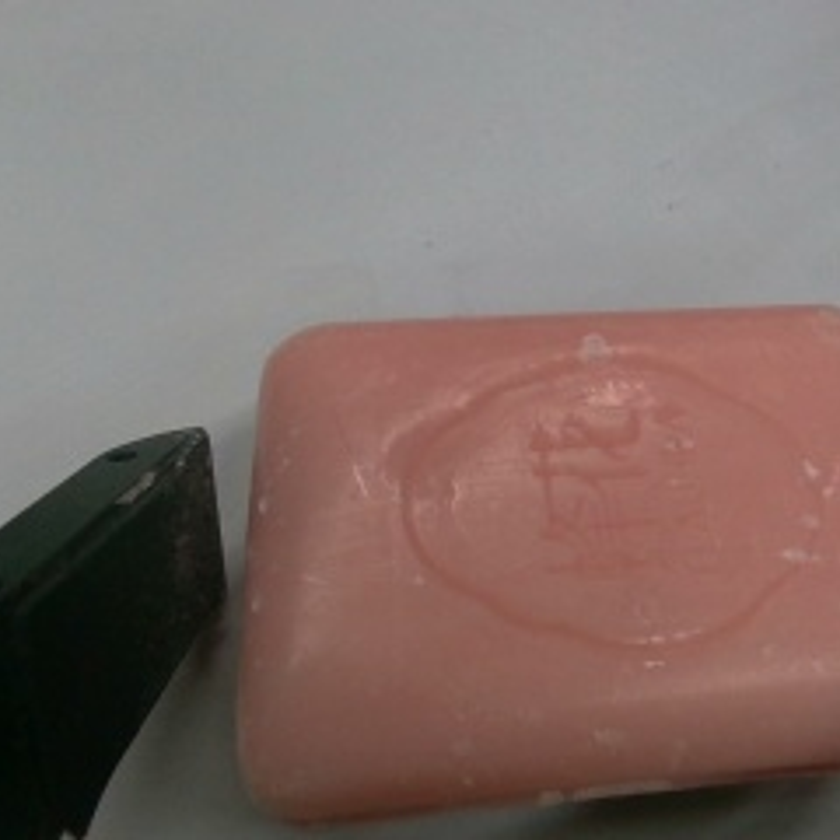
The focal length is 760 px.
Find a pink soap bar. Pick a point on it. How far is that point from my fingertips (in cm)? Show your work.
Where the fingertips would meet: pixel (559, 463), depth: about 11.2 cm
Pink soap bar: pixel (610, 586), depth: about 7.3 cm
Forward = object depth - fingertip depth = 7.3 - 11.2 = -3.9 cm
Right of the fingertips: about 0.1 cm
Down from the fingertips: about 0.9 cm
Total distance = sqrt(forward^2 + right^2 + down^2) = sqrt((-3.9)^2 + 0.1^2 + 0.9^2) = 4.0 cm
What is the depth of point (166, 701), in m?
0.092
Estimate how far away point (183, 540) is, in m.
0.079
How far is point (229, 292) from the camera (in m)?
0.120
